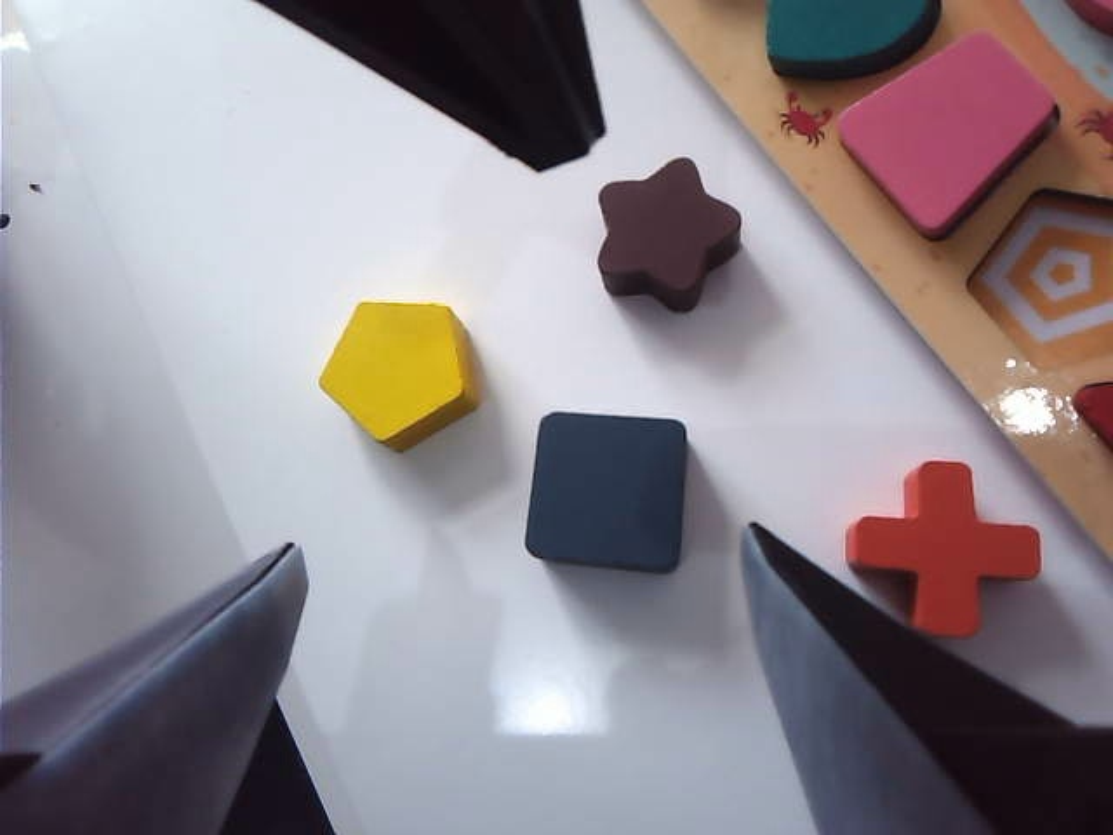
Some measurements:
1. Width across the cube, please. Answer in a sentence.
I'd put it at 3.3cm.
2. How far back from the lens is the cube? Answer in a sentence.
That's 16.9cm.
3. Between the counter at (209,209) and the cube at (607,487), how far is it? Tell me briefly.
Roughly 14.0cm.
